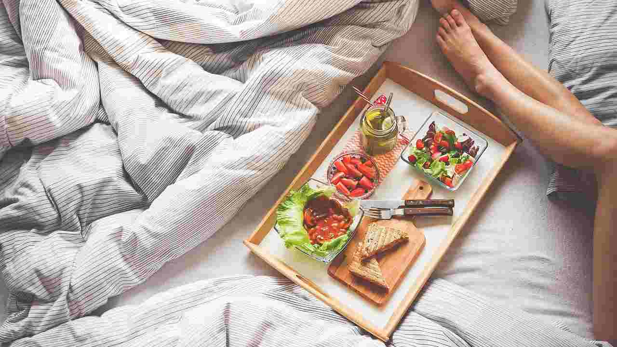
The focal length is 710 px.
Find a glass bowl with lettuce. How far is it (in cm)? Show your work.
Pixel: (317, 220)
Edge pixels: (276, 213), (356, 226)
Size in the image = √((356 − 276)² + (226 − 213)²) = 81 px
Actual size ≈ 17.5 cm
Distance from the camera = focal length × actual size / size in the image = 710 × 17.5 / 81 = 153.4 cm
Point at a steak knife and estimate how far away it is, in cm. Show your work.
Pixel: (405, 204)
Edge pixels: (359, 204), (453, 202)
Size in the image = √((453 − 359)² + (204 − 202)²) = 94 px
Actual size ≈ 20.6 cm
Distance from the camera = focal length × actual size / size in the image = 710 × 20.6 / 94 = 155.6 cm
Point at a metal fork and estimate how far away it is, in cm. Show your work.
Pixel: (407, 212)
Edge pixels: (364, 213), (451, 210)
Size in the image = √((451 − 364)² + (213 − 210)²) = 87 px
Actual size ≈ 19.2 cm
Distance from the camera = focal length × actual size / size in the image = 710 × 19.2 / 87 = 156.7 cm
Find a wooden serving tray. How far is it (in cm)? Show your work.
Pixel: (392, 185)
Edge pixels: (321, 299), (464, 96)
Size in the image = √((464 − 321)² + (299 − 96)²) = 248 px
Actual size ≈ 55.5 cm
Distance from the camera = focal length × actual size / size in the image = 710 × 55.5 / 248 = 158.9 cm
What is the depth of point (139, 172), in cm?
157.6
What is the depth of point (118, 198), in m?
1.573
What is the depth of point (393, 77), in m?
1.700
